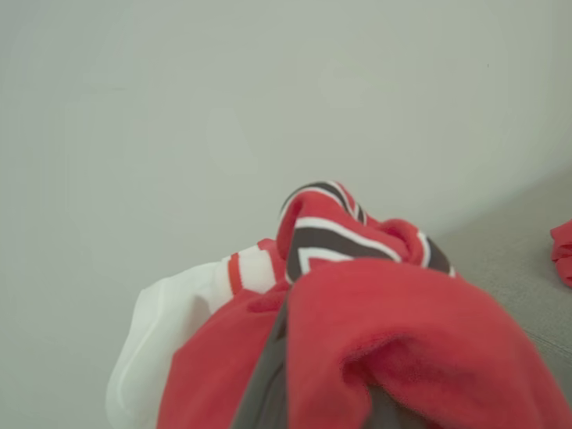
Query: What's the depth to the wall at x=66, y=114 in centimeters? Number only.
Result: 38.4
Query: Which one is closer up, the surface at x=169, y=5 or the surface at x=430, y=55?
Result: surface at x=169, y=5
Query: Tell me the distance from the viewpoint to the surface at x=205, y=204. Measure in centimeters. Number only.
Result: 48.3
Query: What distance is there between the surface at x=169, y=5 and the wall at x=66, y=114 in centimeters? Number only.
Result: 14.5
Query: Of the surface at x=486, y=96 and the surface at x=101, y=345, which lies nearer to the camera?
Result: surface at x=101, y=345
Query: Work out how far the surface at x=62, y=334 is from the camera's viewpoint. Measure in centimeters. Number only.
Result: 44.2
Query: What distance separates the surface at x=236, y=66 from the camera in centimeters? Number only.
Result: 45.1
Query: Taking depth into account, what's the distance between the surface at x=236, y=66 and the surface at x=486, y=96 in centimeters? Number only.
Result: 52.1
